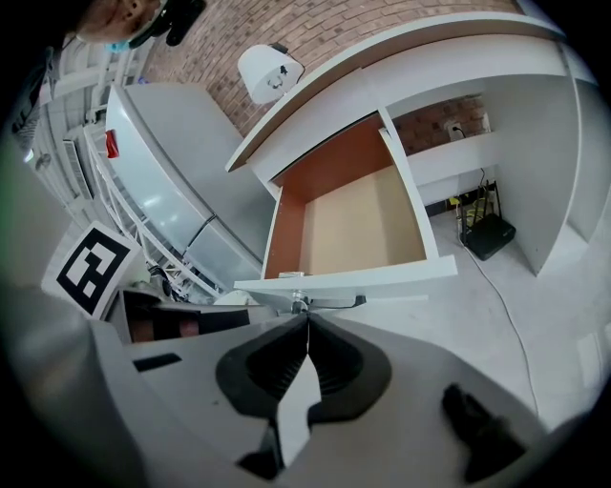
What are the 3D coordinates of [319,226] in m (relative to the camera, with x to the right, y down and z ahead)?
(0.033, -0.042, 0.383)

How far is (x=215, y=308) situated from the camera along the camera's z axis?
0.090 meters

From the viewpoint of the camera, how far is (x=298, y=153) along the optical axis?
0.943ft

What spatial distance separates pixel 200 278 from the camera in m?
0.855

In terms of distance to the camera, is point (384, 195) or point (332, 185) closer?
point (384, 195)

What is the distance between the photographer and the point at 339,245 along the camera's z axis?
0.318 metres

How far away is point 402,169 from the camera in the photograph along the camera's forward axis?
0.554 ft

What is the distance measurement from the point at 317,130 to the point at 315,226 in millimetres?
233

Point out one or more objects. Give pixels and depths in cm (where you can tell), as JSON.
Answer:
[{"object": "drawer", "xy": [359, 225], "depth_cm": 30.1}, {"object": "black box", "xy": [489, 235]}]

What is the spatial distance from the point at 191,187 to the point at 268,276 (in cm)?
46.6

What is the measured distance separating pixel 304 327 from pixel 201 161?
71.7cm

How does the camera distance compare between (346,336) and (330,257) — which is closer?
(346,336)

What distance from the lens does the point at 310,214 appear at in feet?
1.393

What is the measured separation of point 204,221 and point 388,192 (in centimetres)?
57.8

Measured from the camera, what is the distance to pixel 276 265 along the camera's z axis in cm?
32.2

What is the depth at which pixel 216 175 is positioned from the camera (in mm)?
538

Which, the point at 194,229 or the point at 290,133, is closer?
the point at 290,133

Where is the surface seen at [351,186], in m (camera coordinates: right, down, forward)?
(0.117, -0.146, 0.356)
